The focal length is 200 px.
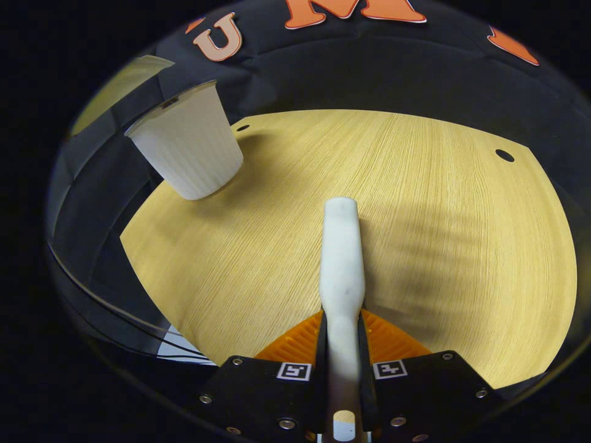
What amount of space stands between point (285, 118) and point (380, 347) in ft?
1.939

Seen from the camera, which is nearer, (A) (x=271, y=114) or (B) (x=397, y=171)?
(B) (x=397, y=171)

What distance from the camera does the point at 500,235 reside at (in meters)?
0.148

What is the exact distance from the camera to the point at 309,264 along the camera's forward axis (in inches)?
8.45

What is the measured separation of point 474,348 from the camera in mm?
93

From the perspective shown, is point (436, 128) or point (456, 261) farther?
point (436, 128)

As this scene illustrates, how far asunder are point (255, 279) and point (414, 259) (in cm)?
18.3

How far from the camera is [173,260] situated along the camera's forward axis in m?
0.288

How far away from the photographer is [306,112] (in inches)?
19.05

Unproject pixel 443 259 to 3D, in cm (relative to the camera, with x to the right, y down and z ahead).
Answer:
(16.0, 4.8, 16.7)

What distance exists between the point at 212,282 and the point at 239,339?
0.308ft

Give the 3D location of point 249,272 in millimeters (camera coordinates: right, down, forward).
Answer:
(-58, 69, 231)

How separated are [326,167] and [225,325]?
0.981 ft

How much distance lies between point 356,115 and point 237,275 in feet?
1.504

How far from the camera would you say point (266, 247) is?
9.68 inches

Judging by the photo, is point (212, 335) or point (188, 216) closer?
point (212, 335)

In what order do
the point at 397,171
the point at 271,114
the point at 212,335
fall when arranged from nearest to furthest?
the point at 212,335, the point at 397,171, the point at 271,114

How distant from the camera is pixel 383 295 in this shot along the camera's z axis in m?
0.170

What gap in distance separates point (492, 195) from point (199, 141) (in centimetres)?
46.5

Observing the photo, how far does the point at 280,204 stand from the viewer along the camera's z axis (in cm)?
28.5

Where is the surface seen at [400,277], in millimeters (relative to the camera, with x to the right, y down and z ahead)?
(106, 67, 174)

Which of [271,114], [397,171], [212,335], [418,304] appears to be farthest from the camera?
[271,114]

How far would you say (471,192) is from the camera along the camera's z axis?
197 mm
